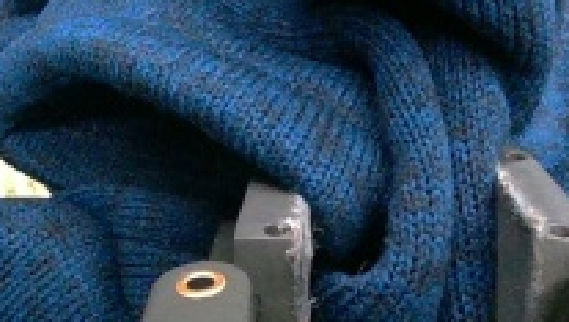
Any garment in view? Yes.
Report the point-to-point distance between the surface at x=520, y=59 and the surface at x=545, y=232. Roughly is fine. It's about 31 mm.
